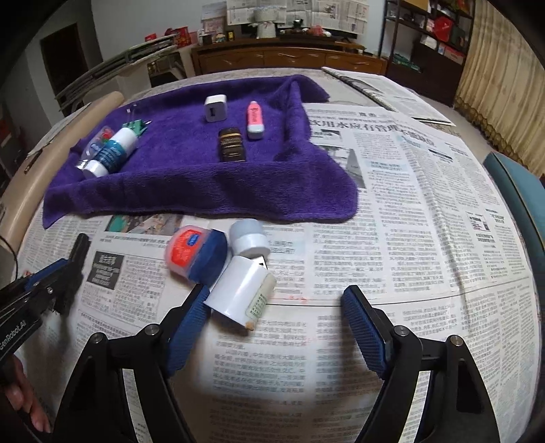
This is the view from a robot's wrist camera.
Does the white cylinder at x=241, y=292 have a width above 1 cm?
yes
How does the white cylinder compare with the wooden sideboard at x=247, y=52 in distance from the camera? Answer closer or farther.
closer
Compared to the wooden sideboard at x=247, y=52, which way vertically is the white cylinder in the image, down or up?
down
